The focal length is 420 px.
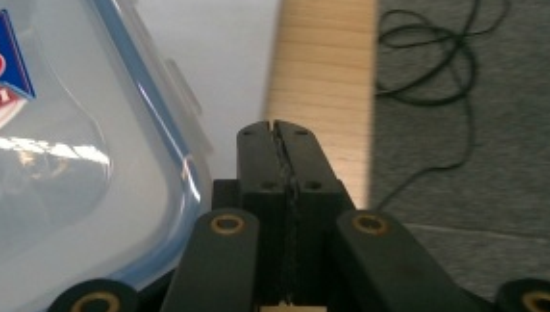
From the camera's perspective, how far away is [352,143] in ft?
0.542

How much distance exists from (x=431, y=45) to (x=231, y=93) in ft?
3.210

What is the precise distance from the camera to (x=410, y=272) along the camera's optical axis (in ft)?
0.210

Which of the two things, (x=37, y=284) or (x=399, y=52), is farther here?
(x=399, y=52)

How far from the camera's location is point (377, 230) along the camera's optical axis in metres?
0.074

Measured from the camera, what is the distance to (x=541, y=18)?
105.5cm

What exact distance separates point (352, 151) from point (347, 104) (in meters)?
0.020

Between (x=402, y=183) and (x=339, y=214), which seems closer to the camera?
(x=339, y=214)

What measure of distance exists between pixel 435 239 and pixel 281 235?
33.80 inches

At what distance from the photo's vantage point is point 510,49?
3.355ft

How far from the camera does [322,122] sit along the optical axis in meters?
0.167

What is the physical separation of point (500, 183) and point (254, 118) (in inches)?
35.44

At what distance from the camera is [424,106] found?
0.963 metres

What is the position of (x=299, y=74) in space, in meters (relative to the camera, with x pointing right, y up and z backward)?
(0.010, 0.034, -0.173)

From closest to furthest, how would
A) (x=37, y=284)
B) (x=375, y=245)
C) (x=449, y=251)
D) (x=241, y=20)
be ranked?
(x=375, y=245), (x=37, y=284), (x=241, y=20), (x=449, y=251)

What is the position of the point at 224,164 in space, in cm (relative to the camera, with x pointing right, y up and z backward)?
(-1.7, -0.3, -14.0)

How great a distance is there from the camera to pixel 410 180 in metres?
0.906

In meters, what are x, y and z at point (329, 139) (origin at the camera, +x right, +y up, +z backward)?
(0.021, 0.007, -0.165)

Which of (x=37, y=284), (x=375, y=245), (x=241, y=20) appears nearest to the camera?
(x=375, y=245)

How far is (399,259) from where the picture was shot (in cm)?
6.7

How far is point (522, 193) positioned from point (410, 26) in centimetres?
44.7

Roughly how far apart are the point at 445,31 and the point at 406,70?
15.0cm

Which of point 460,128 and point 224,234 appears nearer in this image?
point 224,234
